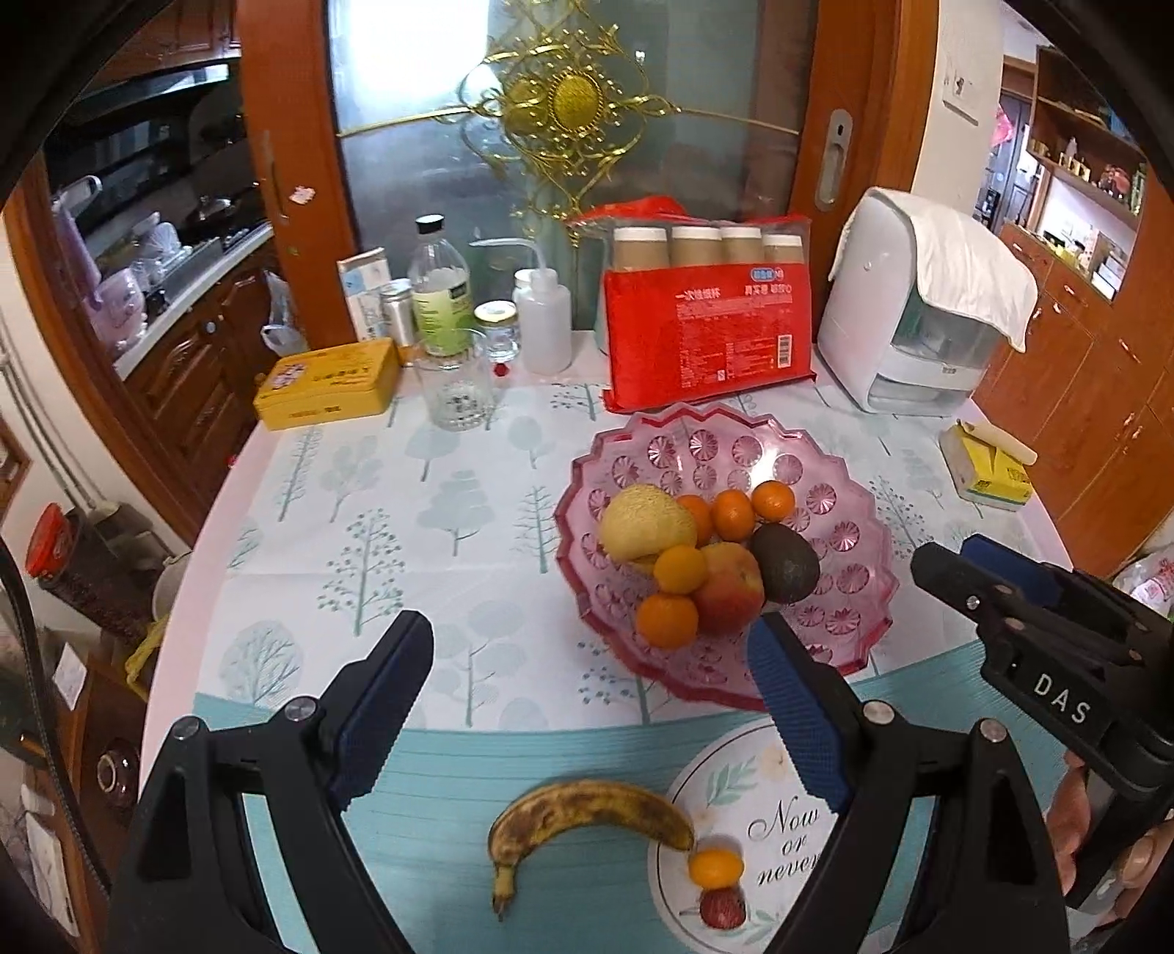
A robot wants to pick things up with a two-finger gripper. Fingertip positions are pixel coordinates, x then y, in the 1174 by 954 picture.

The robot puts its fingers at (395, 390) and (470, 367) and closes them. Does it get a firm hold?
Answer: No

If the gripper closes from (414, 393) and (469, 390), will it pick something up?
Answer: No

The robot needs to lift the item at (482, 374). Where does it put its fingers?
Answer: [[418, 394], [496, 374]]

